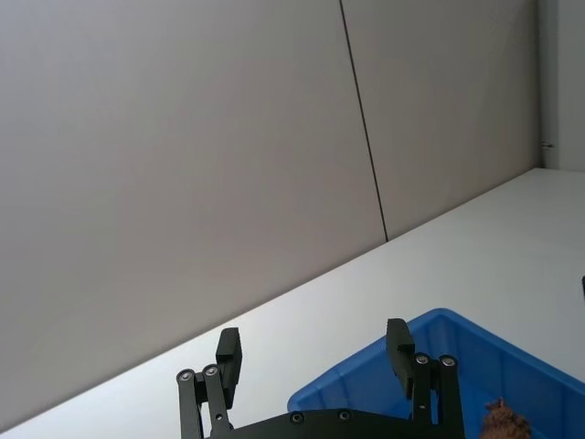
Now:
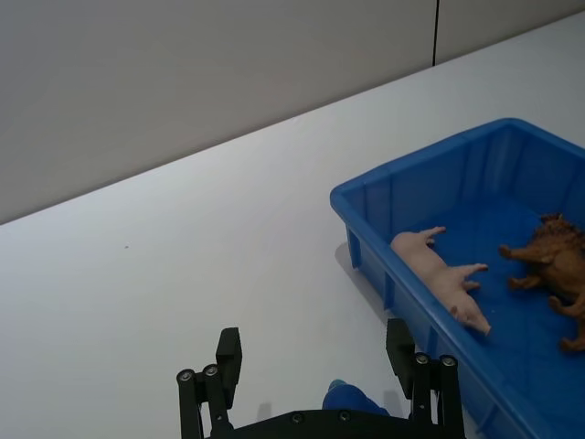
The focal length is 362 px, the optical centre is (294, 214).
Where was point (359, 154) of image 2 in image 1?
[326, 337]
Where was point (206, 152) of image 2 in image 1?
[185, 344]
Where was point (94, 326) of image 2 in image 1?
out of view
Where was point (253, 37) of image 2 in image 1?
[226, 241]
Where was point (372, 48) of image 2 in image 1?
[330, 234]
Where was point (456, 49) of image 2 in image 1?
[404, 224]
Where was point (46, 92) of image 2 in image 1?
[40, 310]
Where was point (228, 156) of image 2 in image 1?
[206, 348]
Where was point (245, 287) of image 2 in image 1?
out of view
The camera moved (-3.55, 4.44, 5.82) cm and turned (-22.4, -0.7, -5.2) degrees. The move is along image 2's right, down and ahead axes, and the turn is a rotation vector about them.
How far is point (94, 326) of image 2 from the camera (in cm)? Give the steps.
In image 1: out of view, so can't triangulate
Estimated depth ≈ 29.1 cm
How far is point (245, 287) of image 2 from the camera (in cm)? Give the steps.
In image 1: out of view, so can't triangulate
Estimated depth ≈ 30.0 cm
